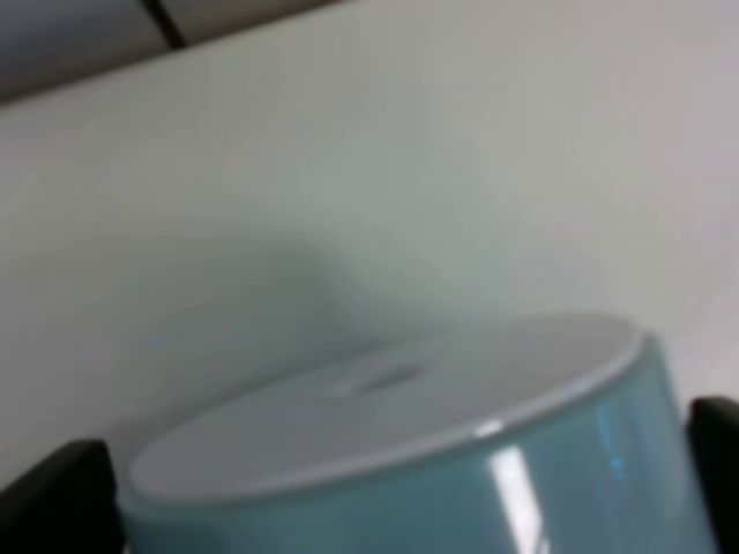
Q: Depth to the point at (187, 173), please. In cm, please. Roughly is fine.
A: 13cm.
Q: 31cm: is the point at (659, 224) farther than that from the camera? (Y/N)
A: N.
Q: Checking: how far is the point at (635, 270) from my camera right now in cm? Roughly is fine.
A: 14cm.
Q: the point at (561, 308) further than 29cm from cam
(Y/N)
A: N.
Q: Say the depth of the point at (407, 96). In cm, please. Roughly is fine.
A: 13cm.
